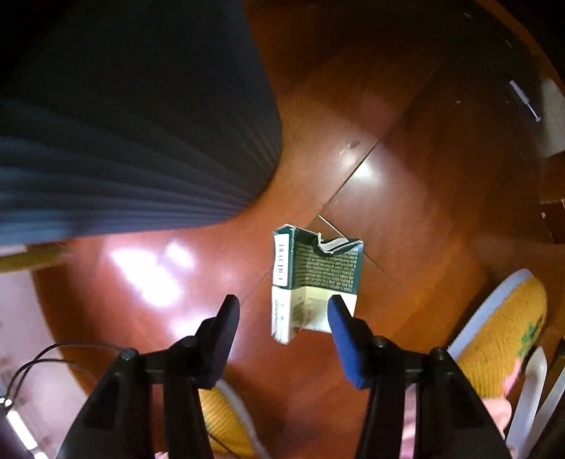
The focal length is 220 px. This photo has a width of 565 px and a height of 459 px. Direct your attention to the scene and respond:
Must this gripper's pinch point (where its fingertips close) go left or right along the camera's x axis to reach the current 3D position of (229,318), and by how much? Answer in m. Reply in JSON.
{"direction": "left", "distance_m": 0.031}

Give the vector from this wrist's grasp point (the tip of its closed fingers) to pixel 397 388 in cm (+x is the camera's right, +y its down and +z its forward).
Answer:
(3.7, 1.3, -7.6)

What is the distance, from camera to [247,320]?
0.755ft

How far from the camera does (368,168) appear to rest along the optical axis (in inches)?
7.41

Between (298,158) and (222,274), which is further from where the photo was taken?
(222,274)

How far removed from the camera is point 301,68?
190 millimetres

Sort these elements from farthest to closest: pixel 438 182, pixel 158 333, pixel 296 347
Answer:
pixel 158 333, pixel 296 347, pixel 438 182

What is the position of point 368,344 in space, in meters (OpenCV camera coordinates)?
(0.039, 0.046, 0.084)

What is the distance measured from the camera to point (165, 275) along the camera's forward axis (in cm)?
25.1

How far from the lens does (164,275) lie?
0.252 m

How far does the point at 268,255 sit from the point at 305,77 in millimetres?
205

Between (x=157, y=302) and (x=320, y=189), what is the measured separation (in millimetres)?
258

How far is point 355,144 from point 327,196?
0.201 feet

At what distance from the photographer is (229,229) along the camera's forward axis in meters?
0.225

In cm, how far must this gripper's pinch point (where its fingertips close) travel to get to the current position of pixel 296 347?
12.2

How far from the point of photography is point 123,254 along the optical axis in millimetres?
268

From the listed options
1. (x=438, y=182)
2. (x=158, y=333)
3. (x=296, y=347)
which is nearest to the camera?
(x=438, y=182)

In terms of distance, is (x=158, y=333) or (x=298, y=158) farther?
(x=158, y=333)

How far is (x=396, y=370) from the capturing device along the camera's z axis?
0.204 ft

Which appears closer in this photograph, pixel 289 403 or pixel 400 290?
pixel 400 290

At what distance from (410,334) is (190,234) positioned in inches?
10.73

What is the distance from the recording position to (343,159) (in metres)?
0.193

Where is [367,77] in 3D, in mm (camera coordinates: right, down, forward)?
(94, -186, 176)

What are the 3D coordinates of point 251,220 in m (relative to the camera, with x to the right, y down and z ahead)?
(-0.032, -0.023, 0.218)

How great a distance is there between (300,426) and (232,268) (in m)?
0.248

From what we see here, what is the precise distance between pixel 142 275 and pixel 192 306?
0.097 metres

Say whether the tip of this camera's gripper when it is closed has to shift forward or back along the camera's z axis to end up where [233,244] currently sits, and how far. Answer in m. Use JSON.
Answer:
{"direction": "forward", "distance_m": 0.097}
